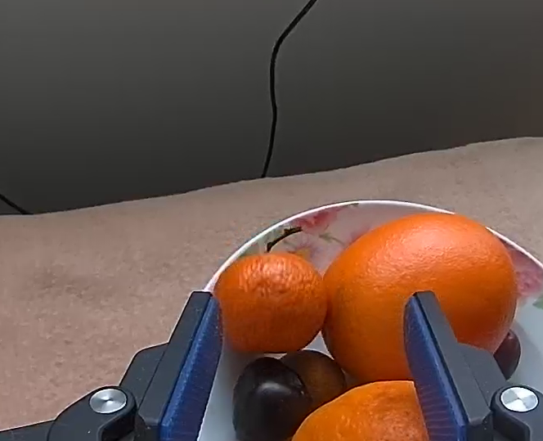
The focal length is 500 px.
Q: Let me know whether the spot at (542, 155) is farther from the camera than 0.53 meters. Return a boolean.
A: False
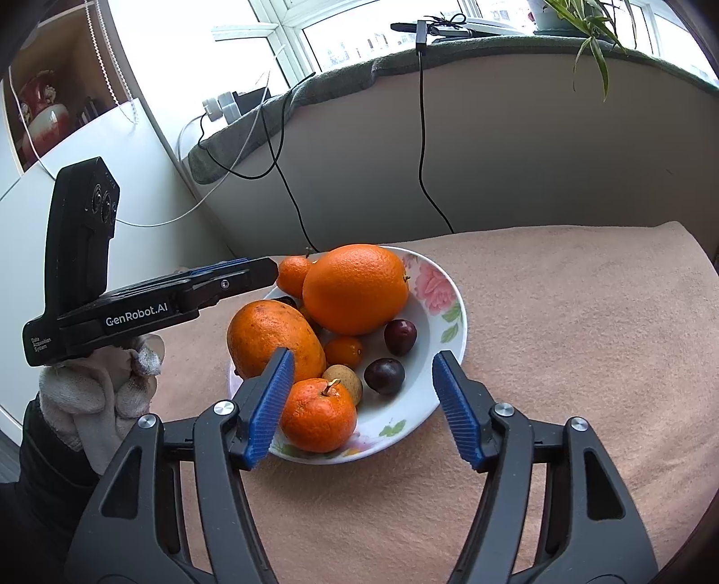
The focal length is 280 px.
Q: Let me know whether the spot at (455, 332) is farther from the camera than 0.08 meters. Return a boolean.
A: True
